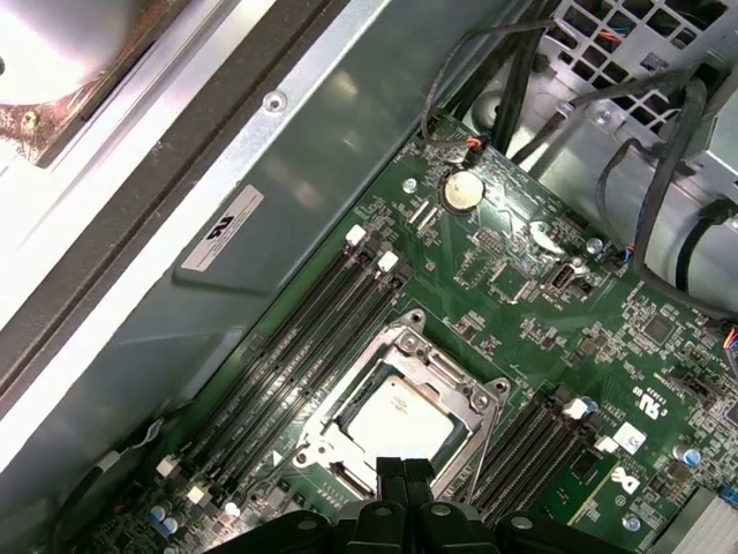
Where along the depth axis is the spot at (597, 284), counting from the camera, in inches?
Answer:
9.3
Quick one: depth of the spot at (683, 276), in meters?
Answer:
0.238
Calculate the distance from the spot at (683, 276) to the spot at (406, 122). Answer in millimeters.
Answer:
166
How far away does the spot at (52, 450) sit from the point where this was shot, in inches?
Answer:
5.7
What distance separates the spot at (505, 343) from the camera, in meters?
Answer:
0.236
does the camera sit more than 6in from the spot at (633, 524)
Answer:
Yes.
